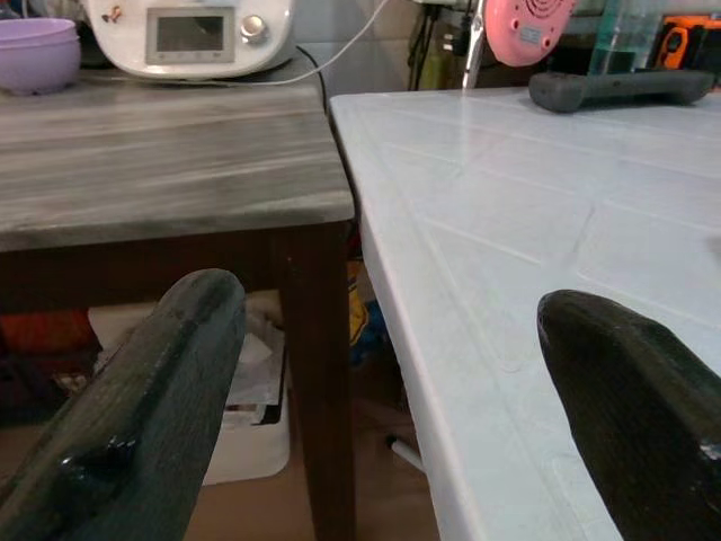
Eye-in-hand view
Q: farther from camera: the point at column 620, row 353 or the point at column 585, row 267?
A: point at column 585, row 267
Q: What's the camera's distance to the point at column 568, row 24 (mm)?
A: 624
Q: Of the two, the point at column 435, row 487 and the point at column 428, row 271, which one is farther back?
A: point at column 428, row 271
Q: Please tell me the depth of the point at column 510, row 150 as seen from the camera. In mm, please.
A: 429
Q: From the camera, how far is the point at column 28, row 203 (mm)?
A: 343
